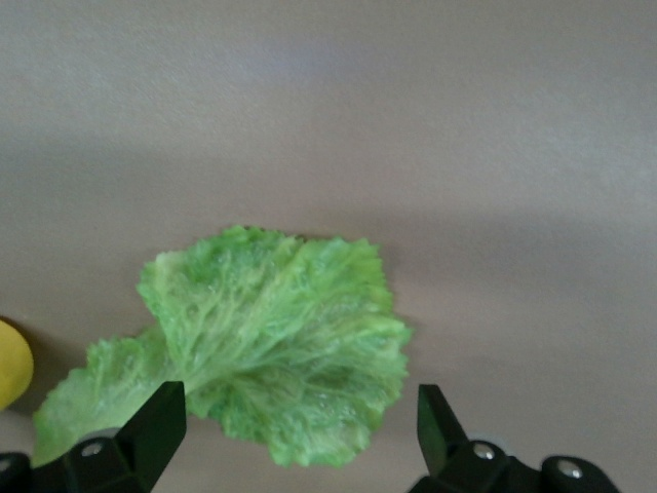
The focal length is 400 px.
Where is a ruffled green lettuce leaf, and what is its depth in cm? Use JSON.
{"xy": [278, 340], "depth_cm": 16.7}
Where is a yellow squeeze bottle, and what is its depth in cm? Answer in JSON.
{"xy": [11, 359], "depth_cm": 17.6}
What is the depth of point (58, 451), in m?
0.16
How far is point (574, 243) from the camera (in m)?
0.17
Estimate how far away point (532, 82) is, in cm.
16.1
